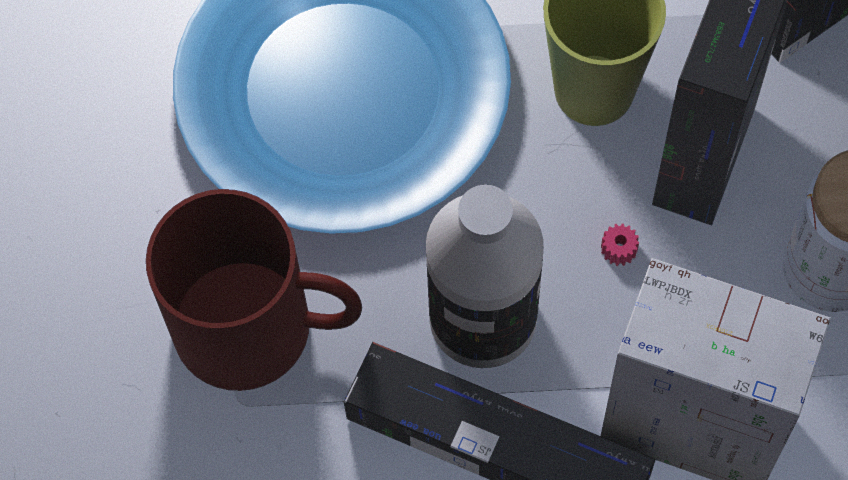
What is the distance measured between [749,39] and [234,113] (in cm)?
35.6

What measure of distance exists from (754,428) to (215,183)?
0.38m

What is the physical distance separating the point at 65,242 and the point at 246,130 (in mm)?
137

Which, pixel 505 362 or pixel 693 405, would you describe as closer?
pixel 693 405

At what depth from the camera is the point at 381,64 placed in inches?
52.48

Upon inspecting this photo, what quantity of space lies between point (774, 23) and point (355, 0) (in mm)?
322

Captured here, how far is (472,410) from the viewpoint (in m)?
1.21

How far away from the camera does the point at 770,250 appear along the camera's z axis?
50.46 inches

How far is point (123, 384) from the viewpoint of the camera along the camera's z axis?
1258 millimetres

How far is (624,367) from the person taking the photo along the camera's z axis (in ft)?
3.62

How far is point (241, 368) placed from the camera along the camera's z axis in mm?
1215

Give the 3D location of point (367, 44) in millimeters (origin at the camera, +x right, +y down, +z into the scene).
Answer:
(-37, -129, 1339)

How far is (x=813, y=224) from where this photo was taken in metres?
1.18

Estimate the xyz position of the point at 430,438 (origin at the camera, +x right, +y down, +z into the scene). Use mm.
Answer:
(4, 118, 1202)

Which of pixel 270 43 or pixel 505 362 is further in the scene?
pixel 270 43

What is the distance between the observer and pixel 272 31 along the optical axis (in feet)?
4.41

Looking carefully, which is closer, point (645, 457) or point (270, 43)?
point (645, 457)
